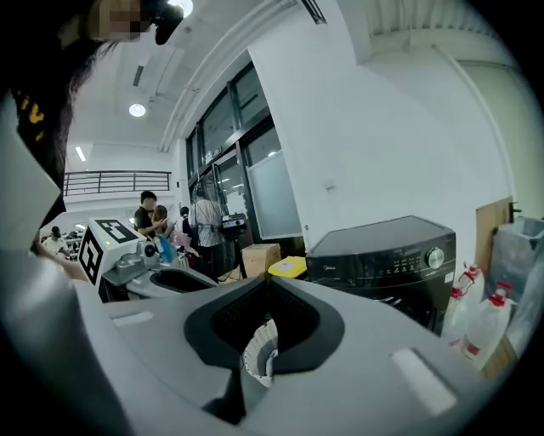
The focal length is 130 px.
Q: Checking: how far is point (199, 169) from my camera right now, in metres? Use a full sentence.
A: Point (199, 169) is at a depth of 3.02 m.
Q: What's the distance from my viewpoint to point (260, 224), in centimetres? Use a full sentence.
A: Point (260, 224) sits 210 cm from the camera.
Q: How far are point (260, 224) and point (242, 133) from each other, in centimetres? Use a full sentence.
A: Point (260, 224) and point (242, 133) sit about 160 cm from each other.
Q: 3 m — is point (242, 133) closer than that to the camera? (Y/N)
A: Y
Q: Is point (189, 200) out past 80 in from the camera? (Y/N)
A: Y
